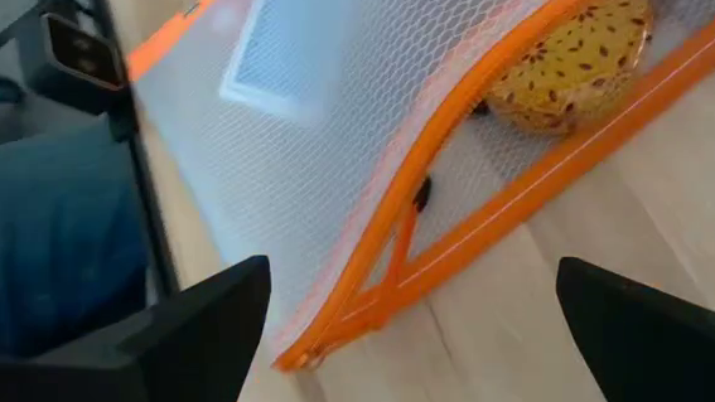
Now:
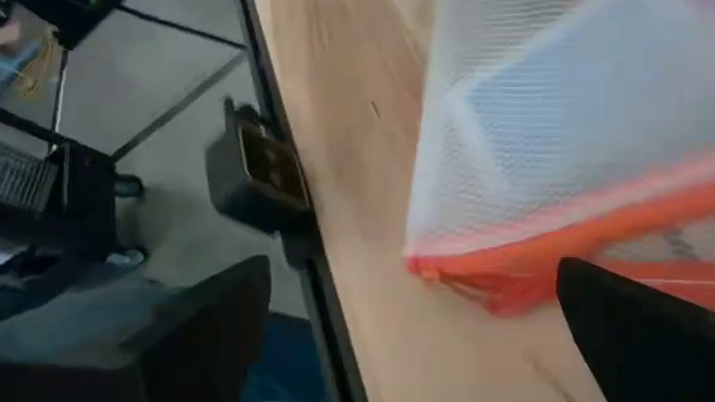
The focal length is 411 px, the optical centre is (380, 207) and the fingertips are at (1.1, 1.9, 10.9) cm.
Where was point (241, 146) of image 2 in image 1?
[45, 32]
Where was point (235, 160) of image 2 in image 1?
[41, 47]
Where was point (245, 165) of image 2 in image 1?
[50, 50]
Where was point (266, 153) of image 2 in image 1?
[76, 41]
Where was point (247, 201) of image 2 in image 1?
[57, 83]
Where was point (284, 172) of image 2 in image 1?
[95, 60]
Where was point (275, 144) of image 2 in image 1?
[92, 36]
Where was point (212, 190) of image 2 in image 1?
[25, 73]
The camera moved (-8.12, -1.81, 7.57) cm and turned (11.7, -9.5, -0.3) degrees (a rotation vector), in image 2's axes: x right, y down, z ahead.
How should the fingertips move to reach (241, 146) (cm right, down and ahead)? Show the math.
Match in image 1: (45, 32)
Lens distortion: small
Corrected for the turn = (45, 32) rotated by (-11.7, 9.5, 0.3) degrees = (161, 136)
Disparity in x = 161 - 241 = -80 px
Pixels from centre = 161 - 380 = -219 px
Depth = (focal length * move right - pixels from centre * move ahead) / disparity = (411 * (-8.12) - (-219) * 7.57) / (-80) = (-3337.32 - (-1657.83)) / (-80) = -1679.49 / (-80) = 21.0 cm
Right of the camera = (x - centre x) * depth / focal length = (241 - 380) * 21.0 / 411 = -7.1 cm
Down from the camera = (y - centre y) * depth / focal length = (146 - 207) * 21.0 / 411 = -3.1 cm
From the fingertips = (right, down, depth) - fingertips = (-7.1, -3.1, 21.0) - (1.1, 1.9, 10.9) = (-8.2, -5.0, 10.1) cm
Between the fingers? no
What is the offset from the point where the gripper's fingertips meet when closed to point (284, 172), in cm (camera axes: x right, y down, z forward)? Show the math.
Match in image 1: (95, 60)
Lens distortion: small
Corrected for the turn = (95, 60) rotated by (-11.7, 9.5, 0.3) degrees = (197, 157)
Disparity in x = 197 - 284 = -87 px
Pixels from centre = 197 - 380 = -183 px
Depth = (focal length * move right - pixels from centre * move ahead) / disparity = (411 * (-8.12) - (-183) * 7.57) / (-87) = (-3337.32 - (-1385.31)) / (-87) = -1952.01 / (-87) = 22.4 cm
Right of the camera = (x - centre x) * depth / focal length = (284 - 380) * 22.4 / 411 = -5.2 cm
Down from the camera = (y - centre y) * depth / focal length = (172 - 207) * 22.4 / 411 = -1.9 cm
From the fingertips = (right, down, depth) - fingertips = (-5.2, -1.9, 22.4) - (1.1, 1.9, 10.9) = (-6.3, -3.8, 11.5) cm
Between the fingers? no
